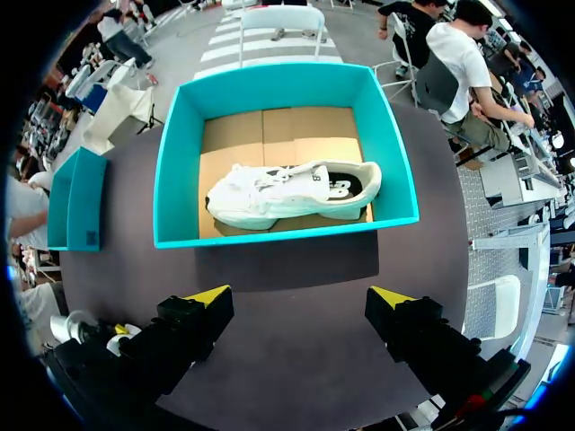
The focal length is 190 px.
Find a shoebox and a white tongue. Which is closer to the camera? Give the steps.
Shoebox: pixel (286, 114), depth ≈ 37.5 cm
White tongue: pixel (310, 183), depth ≈ 25.8 cm
Compare the depths: 25.8 < 37.5
Closer: white tongue
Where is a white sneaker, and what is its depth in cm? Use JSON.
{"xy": [250, 197], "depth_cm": 27.1}
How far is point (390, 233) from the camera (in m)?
0.364
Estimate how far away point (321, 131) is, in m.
0.374
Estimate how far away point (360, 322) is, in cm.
34.2
